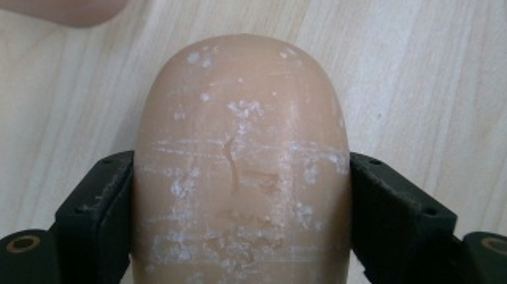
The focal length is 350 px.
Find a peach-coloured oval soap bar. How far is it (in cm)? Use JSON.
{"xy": [242, 191], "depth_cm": 7.3}
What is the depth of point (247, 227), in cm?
7.1
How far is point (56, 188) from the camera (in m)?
0.13
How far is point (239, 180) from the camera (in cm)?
7.3
